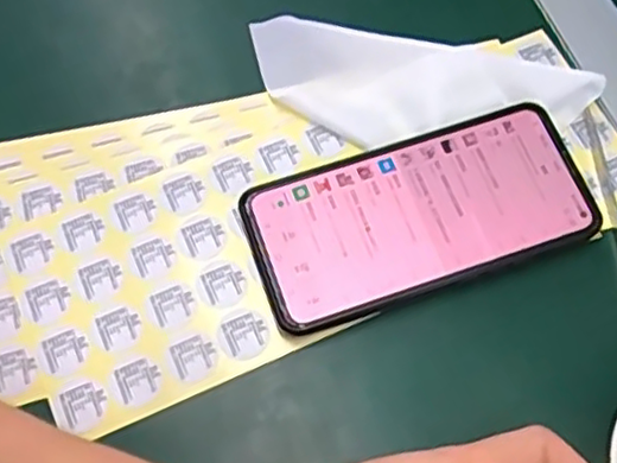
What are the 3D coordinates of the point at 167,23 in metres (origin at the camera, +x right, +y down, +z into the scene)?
(-0.080, -0.118, 0.433)

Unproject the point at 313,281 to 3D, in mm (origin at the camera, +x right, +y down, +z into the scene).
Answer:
(2, 23, 346)

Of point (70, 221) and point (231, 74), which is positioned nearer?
point (70, 221)

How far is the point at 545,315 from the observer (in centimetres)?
35.8

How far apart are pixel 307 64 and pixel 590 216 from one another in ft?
0.54

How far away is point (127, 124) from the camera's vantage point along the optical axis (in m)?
0.40

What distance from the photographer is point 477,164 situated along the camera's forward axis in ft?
1.21

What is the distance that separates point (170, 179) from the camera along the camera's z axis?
0.38m

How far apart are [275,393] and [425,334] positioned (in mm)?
76

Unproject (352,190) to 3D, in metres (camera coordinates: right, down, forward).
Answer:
(0.021, -0.020, 0.365)

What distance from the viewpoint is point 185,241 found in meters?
0.37

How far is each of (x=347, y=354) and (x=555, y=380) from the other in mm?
97

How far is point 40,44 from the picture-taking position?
433mm

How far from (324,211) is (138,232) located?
9.0 cm

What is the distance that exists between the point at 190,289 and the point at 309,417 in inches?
3.17

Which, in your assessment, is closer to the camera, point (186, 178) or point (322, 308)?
point (322, 308)

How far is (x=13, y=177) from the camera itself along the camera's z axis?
15.02 inches

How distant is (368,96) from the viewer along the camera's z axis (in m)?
0.40

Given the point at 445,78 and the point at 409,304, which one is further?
the point at 445,78

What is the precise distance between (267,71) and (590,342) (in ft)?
0.70

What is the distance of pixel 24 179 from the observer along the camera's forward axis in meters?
0.38
